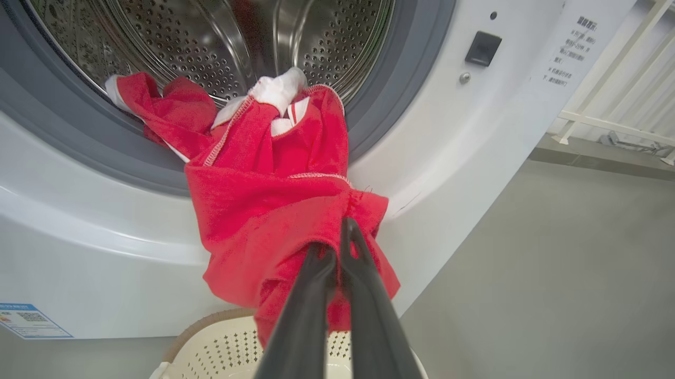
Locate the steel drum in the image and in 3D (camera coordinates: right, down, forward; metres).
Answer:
(237, 32), at (-0.161, -0.248, 0.411)

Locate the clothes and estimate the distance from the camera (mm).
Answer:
(263, 210), 179 mm

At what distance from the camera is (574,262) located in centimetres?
71.1

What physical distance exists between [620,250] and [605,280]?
0.703ft

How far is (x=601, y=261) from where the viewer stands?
0.738 metres

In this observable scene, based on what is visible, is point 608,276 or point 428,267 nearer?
point 428,267

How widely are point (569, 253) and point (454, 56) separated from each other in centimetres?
86.0

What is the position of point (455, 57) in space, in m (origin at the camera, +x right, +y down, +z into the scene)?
(0.090, -0.096, 0.191)

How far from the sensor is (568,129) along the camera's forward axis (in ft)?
4.230

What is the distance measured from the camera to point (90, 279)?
0.892 feet

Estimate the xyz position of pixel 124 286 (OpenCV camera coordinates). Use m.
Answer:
(-0.246, 0.119, 0.290)

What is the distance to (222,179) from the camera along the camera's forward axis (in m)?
0.173

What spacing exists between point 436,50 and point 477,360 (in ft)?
1.752

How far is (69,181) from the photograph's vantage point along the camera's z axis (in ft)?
0.686

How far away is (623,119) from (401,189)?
1.870 meters

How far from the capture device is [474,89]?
20.8cm

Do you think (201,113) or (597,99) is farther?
(597,99)

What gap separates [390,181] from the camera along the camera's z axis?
0.259 metres

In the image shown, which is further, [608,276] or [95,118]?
[608,276]
